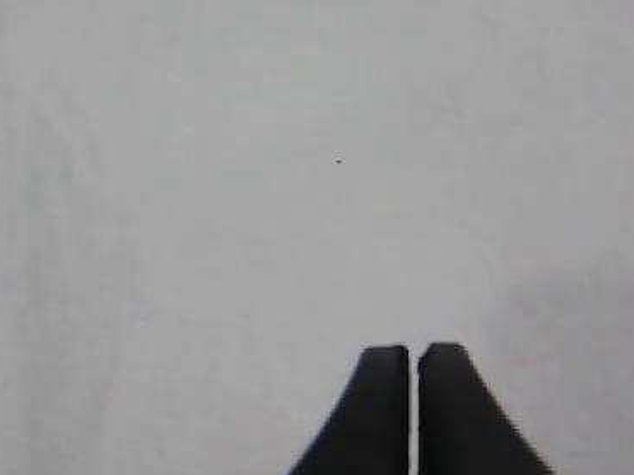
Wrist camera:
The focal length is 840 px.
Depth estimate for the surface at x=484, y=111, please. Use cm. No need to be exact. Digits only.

27

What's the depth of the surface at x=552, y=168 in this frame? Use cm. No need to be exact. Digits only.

25

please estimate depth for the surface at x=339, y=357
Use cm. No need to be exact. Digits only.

22

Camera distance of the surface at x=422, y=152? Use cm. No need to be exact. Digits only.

26

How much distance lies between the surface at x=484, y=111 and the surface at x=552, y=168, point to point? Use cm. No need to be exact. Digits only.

3

